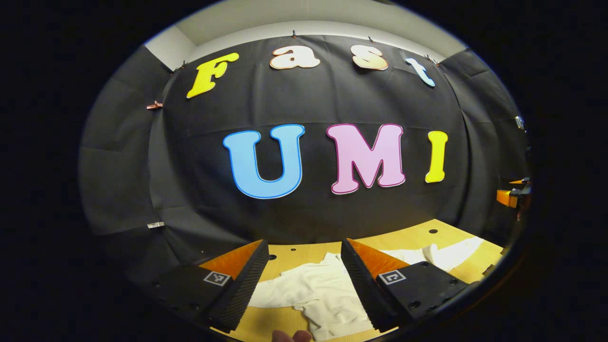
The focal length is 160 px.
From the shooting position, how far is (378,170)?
0.600m

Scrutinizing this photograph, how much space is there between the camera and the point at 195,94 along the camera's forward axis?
508 millimetres

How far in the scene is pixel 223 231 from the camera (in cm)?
66.6

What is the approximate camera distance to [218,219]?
644mm

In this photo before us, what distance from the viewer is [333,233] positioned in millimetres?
672

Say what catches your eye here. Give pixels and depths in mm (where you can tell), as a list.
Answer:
- wooden worktop (304, 251): 640 mm
- white garment (327, 294)

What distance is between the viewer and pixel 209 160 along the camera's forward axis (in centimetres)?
57.9

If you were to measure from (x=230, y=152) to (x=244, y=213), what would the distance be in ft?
1.042

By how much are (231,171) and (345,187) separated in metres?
0.484

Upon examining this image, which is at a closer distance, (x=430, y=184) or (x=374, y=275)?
(x=374, y=275)

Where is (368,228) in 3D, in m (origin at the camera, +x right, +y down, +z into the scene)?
(0.321, 0.302, 0.659)

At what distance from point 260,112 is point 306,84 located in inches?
9.74

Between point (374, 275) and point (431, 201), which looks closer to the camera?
point (374, 275)

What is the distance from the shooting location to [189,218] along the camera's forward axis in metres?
0.584

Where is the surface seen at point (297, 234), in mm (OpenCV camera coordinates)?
(-30, 330, 683)

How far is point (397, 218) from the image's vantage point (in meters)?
0.646

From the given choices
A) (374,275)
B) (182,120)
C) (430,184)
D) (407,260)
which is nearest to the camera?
(374,275)

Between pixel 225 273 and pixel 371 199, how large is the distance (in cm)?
66.2
